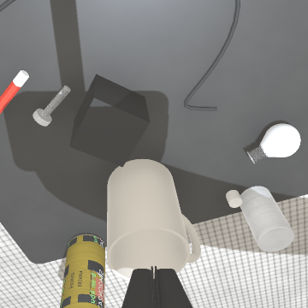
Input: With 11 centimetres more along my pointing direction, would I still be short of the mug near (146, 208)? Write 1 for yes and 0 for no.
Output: 1
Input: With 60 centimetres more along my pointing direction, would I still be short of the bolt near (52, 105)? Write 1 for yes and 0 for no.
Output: 0
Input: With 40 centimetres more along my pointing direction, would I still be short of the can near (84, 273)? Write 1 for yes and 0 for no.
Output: 0
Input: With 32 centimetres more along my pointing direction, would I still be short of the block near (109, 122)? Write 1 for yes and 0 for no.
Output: 0
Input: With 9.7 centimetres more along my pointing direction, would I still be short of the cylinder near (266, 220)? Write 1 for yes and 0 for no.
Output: 1
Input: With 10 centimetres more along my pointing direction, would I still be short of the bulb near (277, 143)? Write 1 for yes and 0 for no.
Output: 1
